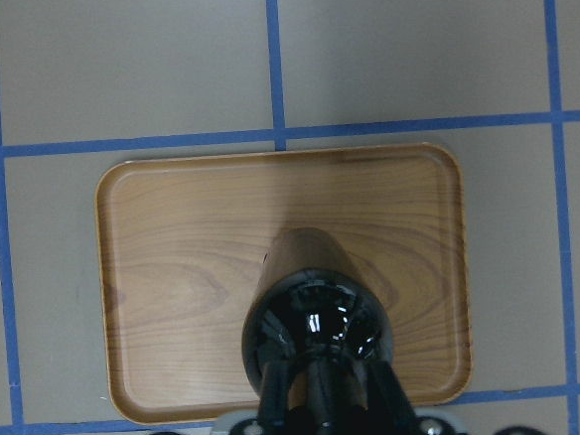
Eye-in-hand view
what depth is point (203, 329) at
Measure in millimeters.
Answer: About 396 mm
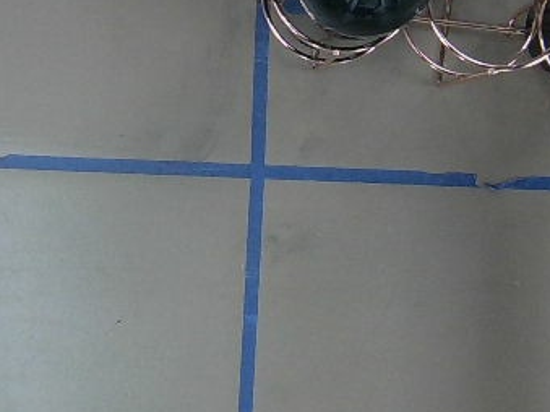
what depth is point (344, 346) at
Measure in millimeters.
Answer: About 537 mm
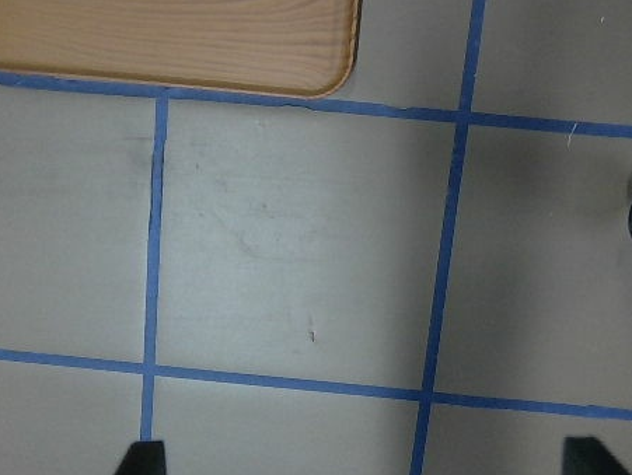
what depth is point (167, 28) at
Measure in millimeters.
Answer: About 503 mm
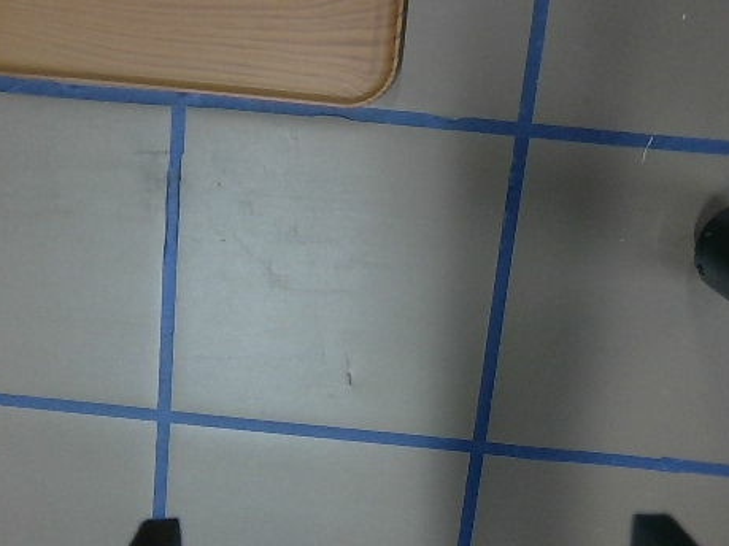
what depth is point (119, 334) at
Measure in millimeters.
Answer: About 545 mm
